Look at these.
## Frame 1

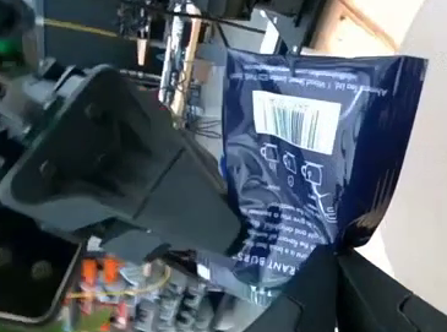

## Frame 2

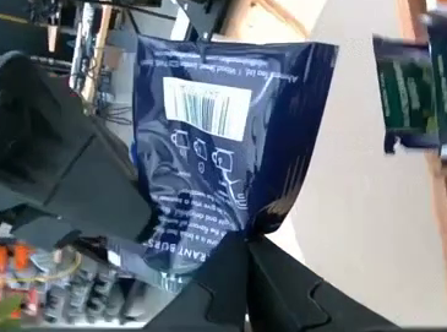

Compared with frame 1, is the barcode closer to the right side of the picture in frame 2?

no

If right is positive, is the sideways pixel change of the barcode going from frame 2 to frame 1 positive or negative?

positive

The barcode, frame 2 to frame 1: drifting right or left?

right

